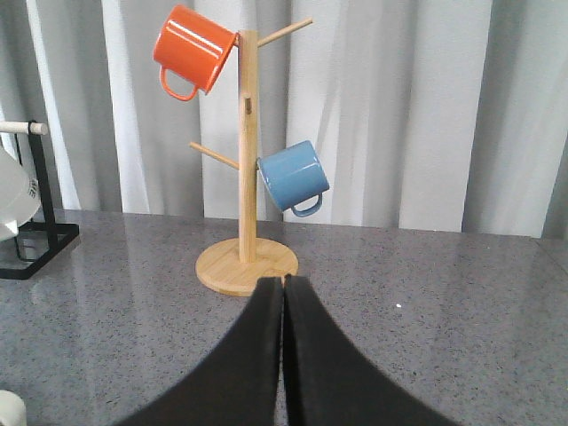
<question>Point x=120, y=348 is how far from the camera in m? Number only.</question>
<answer>0.424</answer>
<question>Point x=193, y=118 is how far from the camera in m? Number only.</question>
<answer>0.682</answer>
<question>Point x=241, y=351 is how far from the camera in m? Number only.</question>
<answer>0.078</answer>
